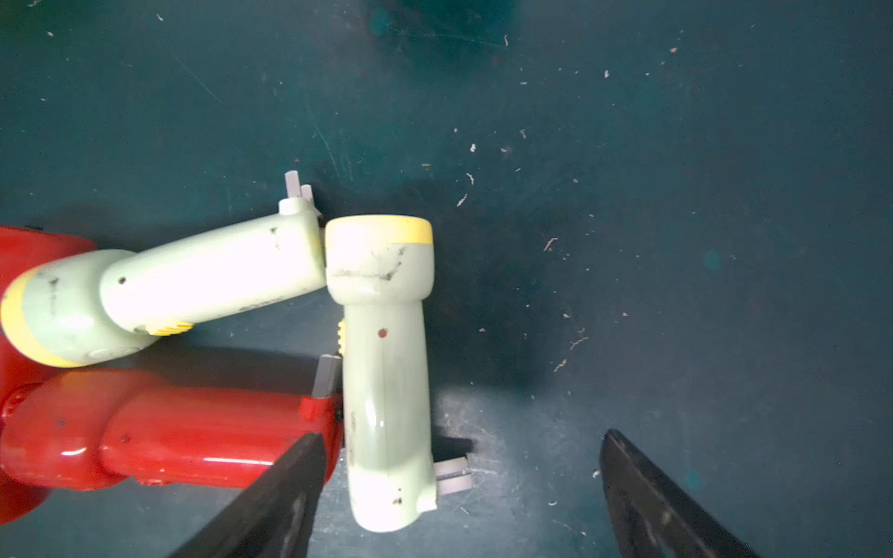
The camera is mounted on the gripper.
Question: From the wrist camera view, is the red flashlight located at (169, 445) on the gripper's left side? Yes or no?
Answer: Yes.

Question: Robot self-check: advance 1 cm in gripper direction; still short of the red flashlight located at (169, 445)? Yes or no?
Answer: Yes.

